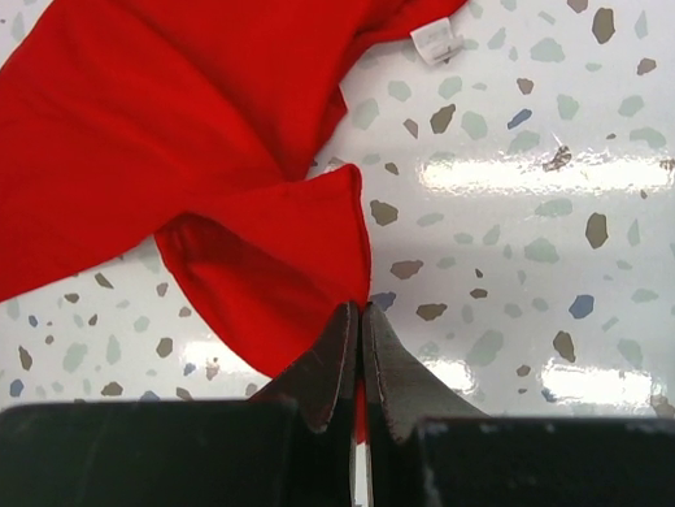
**Question:** I need the actual distance from the bright red soft cloth t-shirt located at column 173, row 104 to the surface at column 565, row 282, not the on-screen one. Measure in centimetres. Roughly is fine. Reply in plain English.
**Answer:** About 28 cm, straight-line.

**Question:** I need the actual distance from the surface at column 139, row 12 to the surface at column 90, row 72, not the on-screen one. Measure in centimetres. Roughly is fine. Reply in plain English.
**Answer:** About 6 cm, straight-line.

**Question:** I need the actual distance from the surface at column 48, row 238 to the surface at column 388, row 0, not the on-screen one. Measure in centimetres. Roughly is fine. Reply in plain English.
**Answer:** About 30 cm, straight-line.

**Question:** I need the actual distance from the surface at column 512, row 289 to the surface at column 674, row 157, not the on-screen one. Measure in centimetres. Roughly is fine. Reply in plain English.
**Answer:** About 12 cm, straight-line.

**Question:** For this image, is the camera closer to the surface at column 48, row 238 or not, when compared with the surface at column 388, row 0? Return a boolean.
**Answer:** False

**Question:** What's the camera's distance to the bright red soft cloth t-shirt located at column 173, row 104? Measure in centimetres. Roughly is fine. Reply in plain English.
**Answer:** Around 35 cm.

